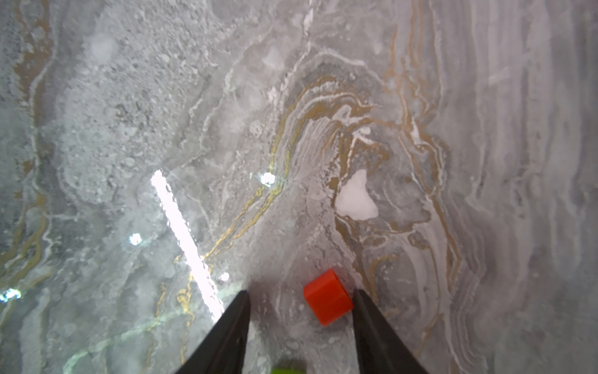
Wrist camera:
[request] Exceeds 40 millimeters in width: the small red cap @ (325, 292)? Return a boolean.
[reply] false
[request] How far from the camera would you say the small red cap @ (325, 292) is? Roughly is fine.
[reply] 90 millimeters
